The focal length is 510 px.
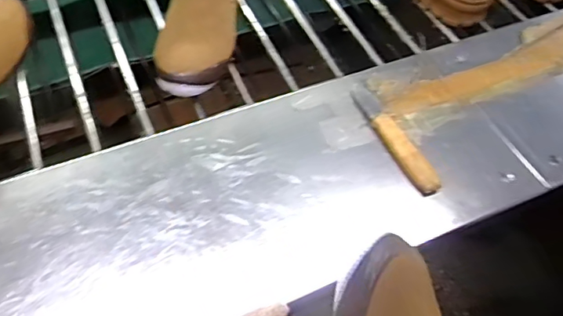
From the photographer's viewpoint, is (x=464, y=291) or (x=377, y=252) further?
(x=464, y=291)

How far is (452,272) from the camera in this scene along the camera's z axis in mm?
1341

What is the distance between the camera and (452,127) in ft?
2.209

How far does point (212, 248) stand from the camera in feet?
1.769

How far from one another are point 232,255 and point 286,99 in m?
0.223

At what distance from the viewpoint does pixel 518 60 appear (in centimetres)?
76.2

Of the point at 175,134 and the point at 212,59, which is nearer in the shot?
the point at 175,134

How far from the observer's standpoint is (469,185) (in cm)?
62.7

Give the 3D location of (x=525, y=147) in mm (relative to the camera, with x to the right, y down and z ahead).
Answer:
(299, -16, 674)

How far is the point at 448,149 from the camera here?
2.132 ft

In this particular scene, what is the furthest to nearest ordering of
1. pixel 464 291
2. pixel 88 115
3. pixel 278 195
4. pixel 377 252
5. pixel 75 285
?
pixel 464 291 > pixel 88 115 > pixel 278 195 > pixel 75 285 > pixel 377 252

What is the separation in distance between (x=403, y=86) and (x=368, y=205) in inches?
7.82

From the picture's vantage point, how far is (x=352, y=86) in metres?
0.684

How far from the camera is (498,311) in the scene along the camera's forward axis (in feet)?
4.241

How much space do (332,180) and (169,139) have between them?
0.640 feet

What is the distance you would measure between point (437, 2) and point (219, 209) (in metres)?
0.514

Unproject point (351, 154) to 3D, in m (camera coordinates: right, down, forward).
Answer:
(0.082, -0.005, 0.631)

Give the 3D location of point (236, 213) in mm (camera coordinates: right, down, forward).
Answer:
(-50, 59, 563)

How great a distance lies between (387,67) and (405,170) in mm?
164

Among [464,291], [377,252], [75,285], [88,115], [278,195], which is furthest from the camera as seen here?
[464,291]

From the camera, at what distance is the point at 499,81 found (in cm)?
73.6

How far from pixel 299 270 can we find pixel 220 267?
83mm

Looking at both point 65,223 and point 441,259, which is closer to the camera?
point 65,223
